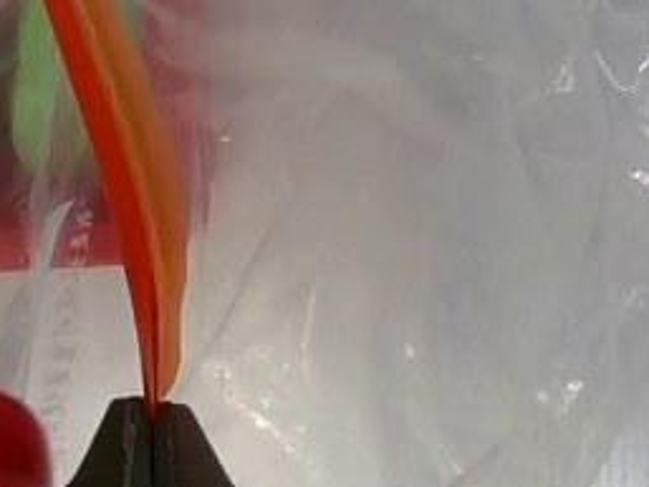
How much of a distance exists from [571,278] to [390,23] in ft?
0.36

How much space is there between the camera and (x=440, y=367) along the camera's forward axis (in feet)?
1.22

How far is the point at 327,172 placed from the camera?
14.50 inches

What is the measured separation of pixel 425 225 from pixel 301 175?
48 mm

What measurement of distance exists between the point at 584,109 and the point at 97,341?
0.20 meters

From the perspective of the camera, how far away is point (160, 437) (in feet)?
0.40

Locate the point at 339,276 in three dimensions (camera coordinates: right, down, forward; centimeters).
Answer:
(0.5, 1.3, 37.4)

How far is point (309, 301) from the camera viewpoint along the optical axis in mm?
376

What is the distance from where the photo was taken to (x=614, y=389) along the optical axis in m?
0.36

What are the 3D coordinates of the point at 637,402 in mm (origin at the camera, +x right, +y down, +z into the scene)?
(107, 56, 360)

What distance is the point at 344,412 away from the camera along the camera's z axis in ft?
1.25

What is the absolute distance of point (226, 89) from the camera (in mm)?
364

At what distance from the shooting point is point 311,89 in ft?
1.19

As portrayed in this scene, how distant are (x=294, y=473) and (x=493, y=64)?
0.551 feet

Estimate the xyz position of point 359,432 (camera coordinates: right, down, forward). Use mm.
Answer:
(13, 72, 380)

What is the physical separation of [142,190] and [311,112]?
0.22 meters

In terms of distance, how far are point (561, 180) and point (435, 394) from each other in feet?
0.29

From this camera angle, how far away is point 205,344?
0.38 m
